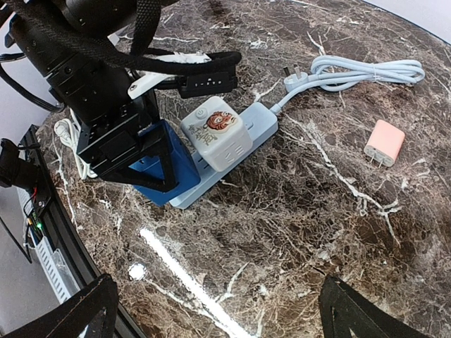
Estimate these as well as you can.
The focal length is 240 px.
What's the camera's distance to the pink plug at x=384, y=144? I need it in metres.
0.240 metres
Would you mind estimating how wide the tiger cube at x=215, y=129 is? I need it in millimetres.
55 millimetres
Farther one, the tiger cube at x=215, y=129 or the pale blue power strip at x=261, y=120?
the pale blue power strip
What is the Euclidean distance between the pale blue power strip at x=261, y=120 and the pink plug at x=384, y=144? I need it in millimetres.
158 millimetres
